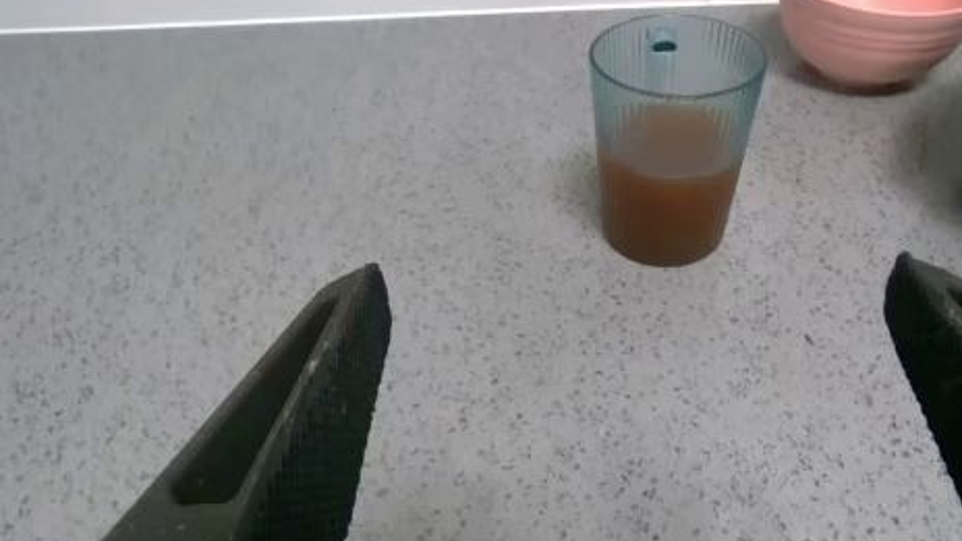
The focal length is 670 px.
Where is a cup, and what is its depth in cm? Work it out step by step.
Location: (676, 65)
Endpoints: (677, 15), (677, 264)
Apparent size = 264 − 15 = 249 px
True size ≈ 13.1 cm
Distance from the camera = focal length × true size ÷ apparent size = 670 × 13.1 ÷ 249 = 35.2 cm
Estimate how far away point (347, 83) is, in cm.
52.7
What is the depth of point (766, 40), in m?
0.569
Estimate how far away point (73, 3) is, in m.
0.590
